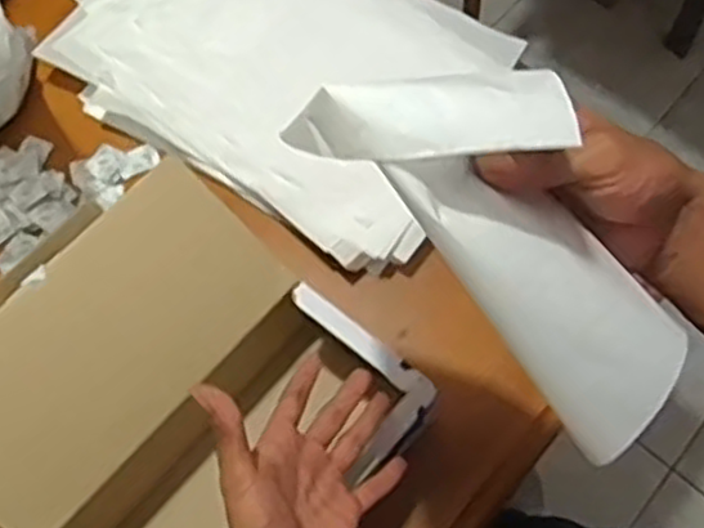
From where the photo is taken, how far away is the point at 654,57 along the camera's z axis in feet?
6.031

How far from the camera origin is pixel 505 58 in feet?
2.958

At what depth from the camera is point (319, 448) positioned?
1.914ft

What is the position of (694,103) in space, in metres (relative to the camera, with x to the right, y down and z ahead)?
(0.741, -0.347, 1.853)

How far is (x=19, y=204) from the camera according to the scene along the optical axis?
2.795 feet

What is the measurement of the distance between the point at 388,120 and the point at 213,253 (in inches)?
15.62

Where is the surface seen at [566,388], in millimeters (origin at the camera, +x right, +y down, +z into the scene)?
(85, 48, 343)

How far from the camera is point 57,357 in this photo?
2.166ft

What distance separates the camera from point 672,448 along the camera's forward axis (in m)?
1.468

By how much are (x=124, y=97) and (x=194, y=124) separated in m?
0.074

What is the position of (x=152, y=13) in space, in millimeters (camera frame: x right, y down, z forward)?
(-205, -262, 924)

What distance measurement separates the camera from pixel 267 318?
715 mm

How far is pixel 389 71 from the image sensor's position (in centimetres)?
90.1

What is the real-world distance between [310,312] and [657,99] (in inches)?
56.13

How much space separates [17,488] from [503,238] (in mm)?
461

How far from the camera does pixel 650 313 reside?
368 mm

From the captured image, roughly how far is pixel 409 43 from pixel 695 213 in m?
0.546
